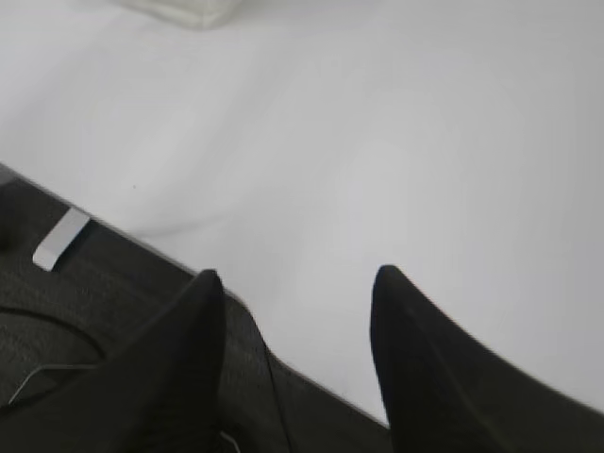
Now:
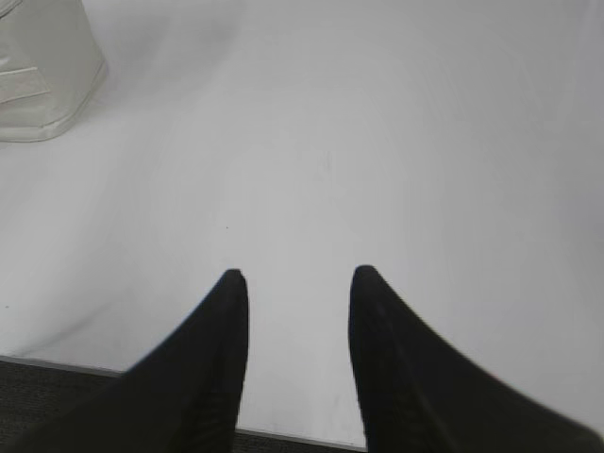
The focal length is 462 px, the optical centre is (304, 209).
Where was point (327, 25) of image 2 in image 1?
out of view
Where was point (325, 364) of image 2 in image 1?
hidden
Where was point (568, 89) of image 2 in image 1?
out of view
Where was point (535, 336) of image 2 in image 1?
out of view
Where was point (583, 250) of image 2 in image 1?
out of view
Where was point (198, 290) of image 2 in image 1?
[293, 236]
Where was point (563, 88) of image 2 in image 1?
out of view
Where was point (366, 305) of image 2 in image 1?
on the gripper
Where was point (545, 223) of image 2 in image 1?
out of view
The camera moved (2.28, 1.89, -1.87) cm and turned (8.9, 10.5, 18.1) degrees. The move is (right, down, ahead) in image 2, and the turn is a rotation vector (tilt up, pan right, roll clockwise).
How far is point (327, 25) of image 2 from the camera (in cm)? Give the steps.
Same point in image 1: out of view, so can't triangulate
Depth ≈ 46.8 cm
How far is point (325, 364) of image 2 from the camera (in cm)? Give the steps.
Same point in image 1: hidden, so can't triangulate
Depth ≈ 27.6 cm
